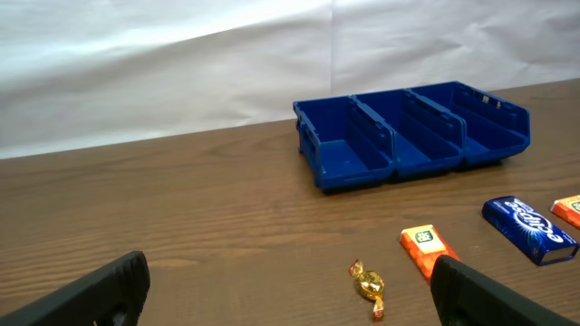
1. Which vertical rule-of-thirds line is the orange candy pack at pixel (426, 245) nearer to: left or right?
right
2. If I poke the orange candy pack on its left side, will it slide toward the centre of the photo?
no
